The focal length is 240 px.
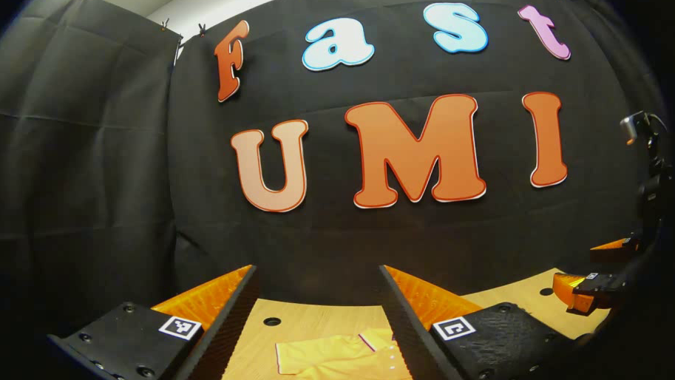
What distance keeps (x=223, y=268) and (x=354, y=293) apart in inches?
19.97

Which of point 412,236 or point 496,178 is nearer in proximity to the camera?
point 496,178

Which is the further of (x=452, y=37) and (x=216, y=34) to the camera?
(x=216, y=34)

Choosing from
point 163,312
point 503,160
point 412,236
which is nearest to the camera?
point 163,312

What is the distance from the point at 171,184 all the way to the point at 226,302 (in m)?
0.958

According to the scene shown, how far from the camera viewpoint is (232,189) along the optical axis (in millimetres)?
778

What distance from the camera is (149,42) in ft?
2.178

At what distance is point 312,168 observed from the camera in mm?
690

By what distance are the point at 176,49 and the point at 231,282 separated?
1.423m

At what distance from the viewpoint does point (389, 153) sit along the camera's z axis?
2.061ft

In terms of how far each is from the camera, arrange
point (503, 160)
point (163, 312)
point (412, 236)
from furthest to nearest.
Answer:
1. point (412, 236)
2. point (503, 160)
3. point (163, 312)

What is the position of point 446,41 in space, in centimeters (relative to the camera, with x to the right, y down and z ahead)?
(34.1, -48.5, 51.8)

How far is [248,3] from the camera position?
0.763m

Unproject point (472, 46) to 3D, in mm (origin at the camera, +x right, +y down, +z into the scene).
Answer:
(417, -463, 492)

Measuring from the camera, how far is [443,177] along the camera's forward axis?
586 mm

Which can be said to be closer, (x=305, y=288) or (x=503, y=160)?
(x=503, y=160)

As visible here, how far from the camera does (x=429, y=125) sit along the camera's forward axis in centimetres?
57.9

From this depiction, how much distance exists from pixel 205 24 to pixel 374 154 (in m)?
1.252

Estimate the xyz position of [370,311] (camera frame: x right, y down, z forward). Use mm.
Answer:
(116, 464, 691)

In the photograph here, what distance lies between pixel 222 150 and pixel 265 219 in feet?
1.090

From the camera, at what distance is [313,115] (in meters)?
0.670

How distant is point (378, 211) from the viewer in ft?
2.171

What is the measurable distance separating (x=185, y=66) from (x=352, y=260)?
3.956 ft
